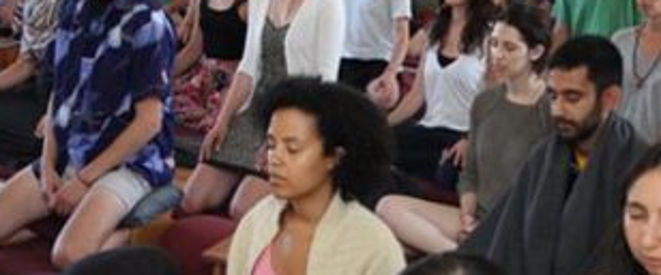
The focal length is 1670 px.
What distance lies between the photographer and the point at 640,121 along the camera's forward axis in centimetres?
542

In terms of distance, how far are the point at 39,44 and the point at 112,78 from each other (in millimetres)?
1658

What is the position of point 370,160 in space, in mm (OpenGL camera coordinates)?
(79, -45, -3337)

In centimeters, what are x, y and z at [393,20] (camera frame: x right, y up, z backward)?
(26, 48, -689)

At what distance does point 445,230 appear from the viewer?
5031mm

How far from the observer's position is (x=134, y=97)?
515cm

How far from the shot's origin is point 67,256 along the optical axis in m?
5.15

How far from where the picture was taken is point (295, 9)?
5.66 m

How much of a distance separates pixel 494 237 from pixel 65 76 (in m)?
1.65

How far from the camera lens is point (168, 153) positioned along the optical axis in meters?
5.32

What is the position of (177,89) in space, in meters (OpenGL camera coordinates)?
(-0.65, 0.20, -7.07)

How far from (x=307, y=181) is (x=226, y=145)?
8.26 feet

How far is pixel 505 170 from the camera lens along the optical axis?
4.79 meters

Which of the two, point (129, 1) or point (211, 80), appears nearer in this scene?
point (129, 1)

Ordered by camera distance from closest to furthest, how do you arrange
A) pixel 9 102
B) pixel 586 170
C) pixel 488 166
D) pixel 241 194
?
pixel 586 170 < pixel 488 166 < pixel 241 194 < pixel 9 102

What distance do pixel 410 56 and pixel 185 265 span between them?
2590 mm

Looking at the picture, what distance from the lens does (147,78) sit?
514 centimetres

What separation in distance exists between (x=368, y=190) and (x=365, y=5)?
3653 mm

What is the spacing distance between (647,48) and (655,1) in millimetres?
165

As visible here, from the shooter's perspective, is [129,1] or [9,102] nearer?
[129,1]

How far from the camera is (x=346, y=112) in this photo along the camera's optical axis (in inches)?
129

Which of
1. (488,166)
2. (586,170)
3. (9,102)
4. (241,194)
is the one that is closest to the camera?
(586,170)

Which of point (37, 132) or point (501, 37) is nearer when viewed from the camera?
point (501, 37)
